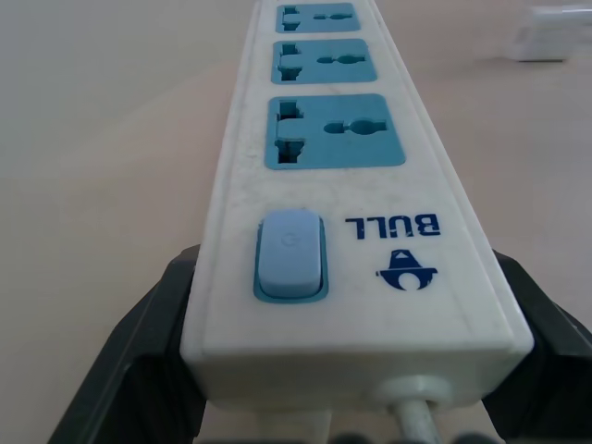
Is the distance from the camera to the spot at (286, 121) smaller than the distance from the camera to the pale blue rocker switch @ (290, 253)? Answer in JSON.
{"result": false}

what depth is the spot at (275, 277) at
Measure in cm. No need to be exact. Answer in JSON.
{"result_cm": 6}

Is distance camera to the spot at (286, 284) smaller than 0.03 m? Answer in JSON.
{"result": false}

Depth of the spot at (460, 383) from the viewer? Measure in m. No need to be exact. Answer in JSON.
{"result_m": 0.06}

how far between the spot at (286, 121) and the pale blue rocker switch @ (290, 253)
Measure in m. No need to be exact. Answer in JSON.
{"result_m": 0.05}

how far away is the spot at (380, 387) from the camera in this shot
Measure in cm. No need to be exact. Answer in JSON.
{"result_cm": 6}

